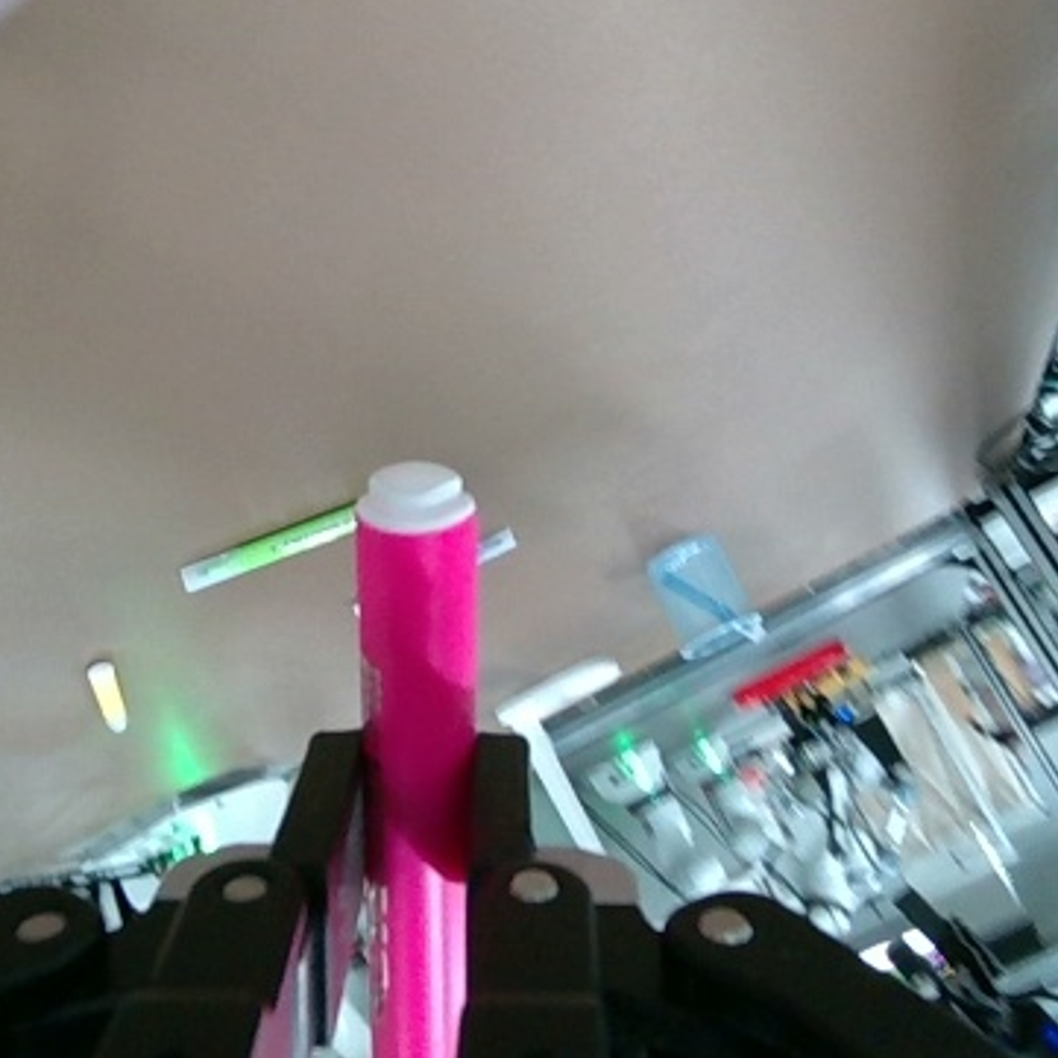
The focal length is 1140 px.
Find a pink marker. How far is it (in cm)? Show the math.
Position in the image: (414, 540)
Edge pixels: (370, 761), (470, 761)
Span in pixels = 470 − 370 = 100 px
Real span ≈ 1.3 cm
Distance = focal length × real span ÷ span in pixels = 1140 × 1.3 ÷ 100 = 14.8 cm
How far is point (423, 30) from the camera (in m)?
0.369
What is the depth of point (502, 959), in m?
0.102
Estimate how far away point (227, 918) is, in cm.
11.2
